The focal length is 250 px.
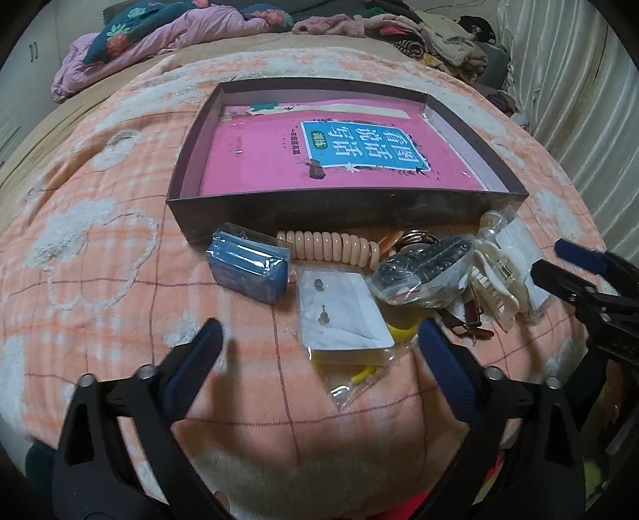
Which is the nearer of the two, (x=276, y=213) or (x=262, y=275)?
(x=262, y=275)

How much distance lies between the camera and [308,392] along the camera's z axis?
0.12 meters

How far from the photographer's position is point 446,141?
0.27 metres

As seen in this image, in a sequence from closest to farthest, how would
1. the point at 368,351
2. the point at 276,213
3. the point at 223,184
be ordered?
the point at 368,351, the point at 276,213, the point at 223,184

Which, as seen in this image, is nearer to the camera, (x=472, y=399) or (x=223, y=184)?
(x=472, y=399)

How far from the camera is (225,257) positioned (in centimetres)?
11.8

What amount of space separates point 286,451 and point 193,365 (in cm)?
7.1

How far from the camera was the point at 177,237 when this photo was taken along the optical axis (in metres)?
0.15

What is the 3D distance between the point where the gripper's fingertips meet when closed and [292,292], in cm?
2.3

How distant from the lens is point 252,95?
0.851 feet

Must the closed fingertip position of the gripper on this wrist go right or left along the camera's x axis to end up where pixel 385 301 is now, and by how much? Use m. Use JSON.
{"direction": "right", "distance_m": 0.036}

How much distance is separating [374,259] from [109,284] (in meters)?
0.18

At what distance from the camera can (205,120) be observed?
19.5cm

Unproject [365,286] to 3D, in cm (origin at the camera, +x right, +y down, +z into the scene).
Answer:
(2.5, 1.7, 12.8)

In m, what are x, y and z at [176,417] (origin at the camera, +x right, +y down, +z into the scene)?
(-0.046, 0.053, 0.057)

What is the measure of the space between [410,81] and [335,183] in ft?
1.65

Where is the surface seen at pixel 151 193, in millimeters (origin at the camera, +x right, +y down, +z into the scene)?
(-145, -53, 172)

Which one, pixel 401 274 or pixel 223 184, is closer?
pixel 401 274

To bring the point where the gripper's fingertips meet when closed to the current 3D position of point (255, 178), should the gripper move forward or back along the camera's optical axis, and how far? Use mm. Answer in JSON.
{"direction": "forward", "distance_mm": 56}

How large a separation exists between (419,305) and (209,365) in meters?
0.11

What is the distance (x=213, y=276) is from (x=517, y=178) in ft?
0.94

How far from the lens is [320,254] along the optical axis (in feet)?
0.48

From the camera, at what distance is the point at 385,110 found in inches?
11.58

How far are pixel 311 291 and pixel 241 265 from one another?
37mm

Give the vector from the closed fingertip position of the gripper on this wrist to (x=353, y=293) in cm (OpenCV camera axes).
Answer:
(1.8, -1.6, -0.9)

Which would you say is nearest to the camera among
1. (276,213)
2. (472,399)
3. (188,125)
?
(472,399)

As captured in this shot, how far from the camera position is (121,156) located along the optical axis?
8.05 inches
